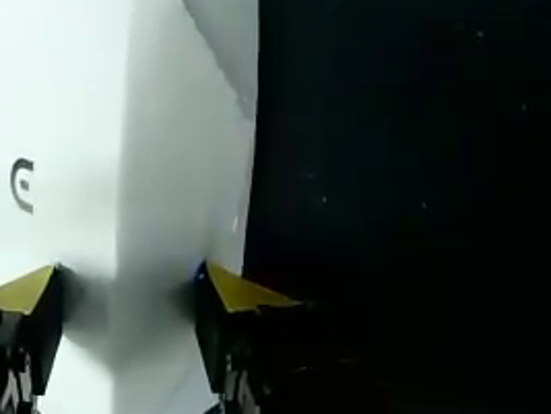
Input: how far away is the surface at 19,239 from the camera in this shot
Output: Estimated at 11.0 centimetres.
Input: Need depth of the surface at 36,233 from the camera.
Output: I'd say 10.5 centimetres.
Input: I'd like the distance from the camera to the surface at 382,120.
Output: Close to 10.0 centimetres.
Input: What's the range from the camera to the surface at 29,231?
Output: It's 10.7 centimetres away.
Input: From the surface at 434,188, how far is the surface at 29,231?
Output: About 10.5 centimetres apart.
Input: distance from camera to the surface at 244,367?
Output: 8.4 centimetres from the camera.
